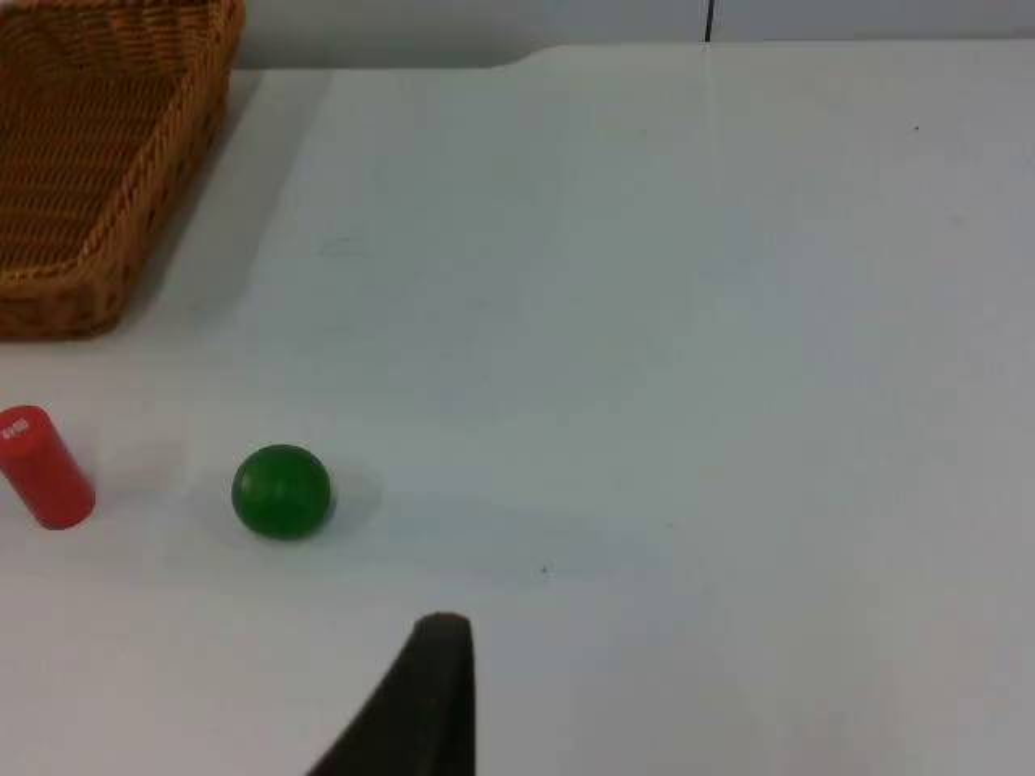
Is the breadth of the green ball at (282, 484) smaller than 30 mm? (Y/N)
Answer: N
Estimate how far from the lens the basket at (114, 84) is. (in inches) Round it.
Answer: 28 in.
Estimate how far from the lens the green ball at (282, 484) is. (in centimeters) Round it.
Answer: Close to 44 cm.
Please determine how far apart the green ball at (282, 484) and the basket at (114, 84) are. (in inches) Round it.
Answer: That's roughly 17 in.
